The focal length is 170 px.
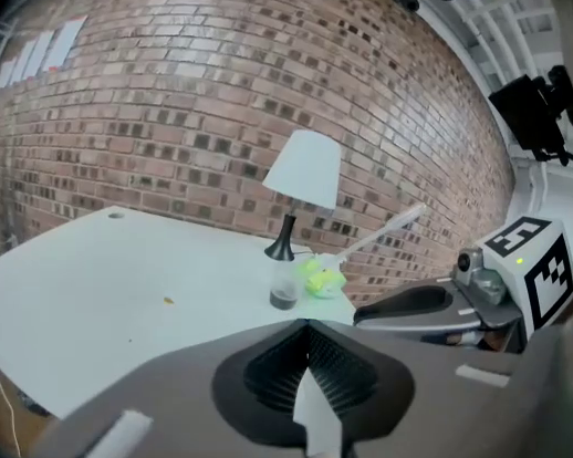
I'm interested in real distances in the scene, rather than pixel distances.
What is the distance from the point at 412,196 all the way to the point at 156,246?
1.078 meters

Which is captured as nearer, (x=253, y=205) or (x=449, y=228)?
(x=253, y=205)

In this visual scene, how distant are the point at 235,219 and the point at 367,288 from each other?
80.3 cm

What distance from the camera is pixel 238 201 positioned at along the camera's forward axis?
1.965 feet

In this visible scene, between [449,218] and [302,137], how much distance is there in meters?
1.216

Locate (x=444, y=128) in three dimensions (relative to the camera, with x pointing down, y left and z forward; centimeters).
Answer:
(-62.0, -91.5, 65.6)

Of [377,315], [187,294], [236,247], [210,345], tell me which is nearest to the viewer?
[210,345]

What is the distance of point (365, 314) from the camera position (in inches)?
5.41

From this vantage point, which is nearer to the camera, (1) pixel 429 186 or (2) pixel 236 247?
(2) pixel 236 247

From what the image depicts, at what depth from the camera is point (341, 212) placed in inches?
27.13

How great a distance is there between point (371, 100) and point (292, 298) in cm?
81.2

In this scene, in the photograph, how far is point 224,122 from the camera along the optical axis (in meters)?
0.508

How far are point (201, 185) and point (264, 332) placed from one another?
0.593 meters

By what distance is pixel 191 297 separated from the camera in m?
0.256

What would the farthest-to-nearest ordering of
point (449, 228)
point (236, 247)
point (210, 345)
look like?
1. point (449, 228)
2. point (236, 247)
3. point (210, 345)

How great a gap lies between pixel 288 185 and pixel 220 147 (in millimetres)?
330

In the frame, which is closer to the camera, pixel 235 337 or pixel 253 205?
pixel 235 337

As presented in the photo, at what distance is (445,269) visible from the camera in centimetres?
103.4

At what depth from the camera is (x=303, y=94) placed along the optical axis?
1.708ft

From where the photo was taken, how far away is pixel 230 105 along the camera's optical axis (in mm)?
494

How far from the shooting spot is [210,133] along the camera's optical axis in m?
0.511

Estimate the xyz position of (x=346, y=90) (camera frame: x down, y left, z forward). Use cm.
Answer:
(-56.5, -22.7, 53.6)

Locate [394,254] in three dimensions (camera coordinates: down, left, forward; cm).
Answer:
(14.7, -61.6, 83.1)
